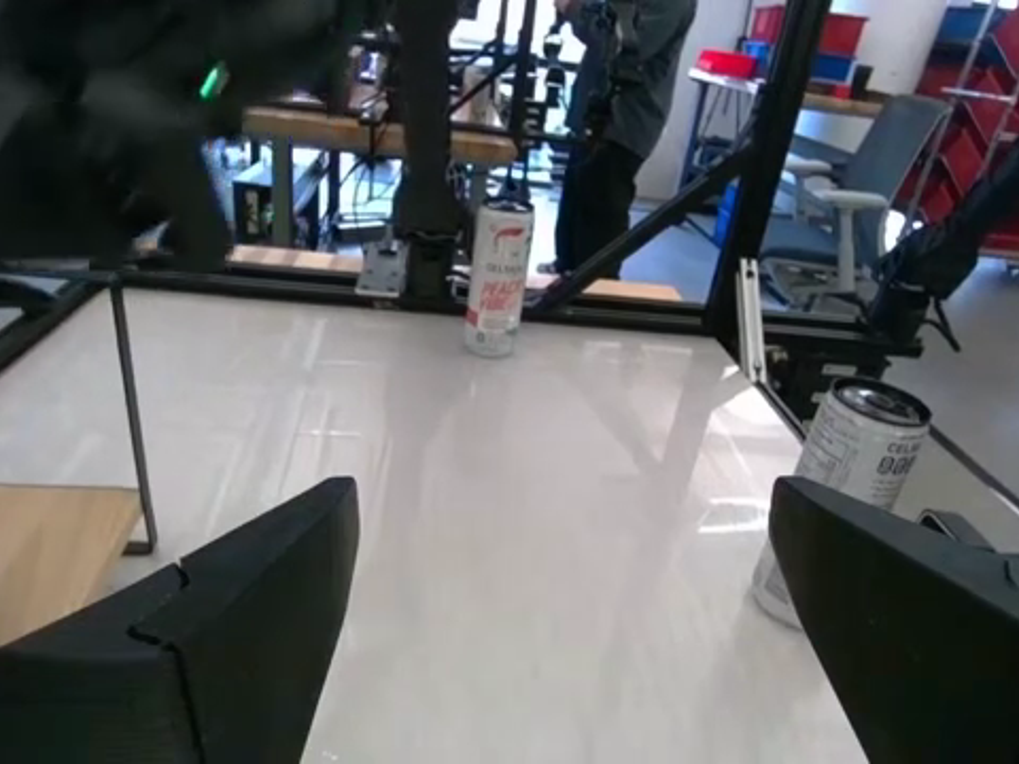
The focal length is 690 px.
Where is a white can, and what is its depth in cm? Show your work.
Position in the image: (504, 226)
Opposite edges: (489, 356), (507, 200)
Span in the image = √((507 − 489)² + (356 − 200)²) = 157 px
Physical span ≈ 16.9 cm
Distance = focal length × physical span / span in the image = 690 × 16.9 / 157 = 74.3 cm
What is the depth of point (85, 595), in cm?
33.2
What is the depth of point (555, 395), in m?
0.704
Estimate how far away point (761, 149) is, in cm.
79.0
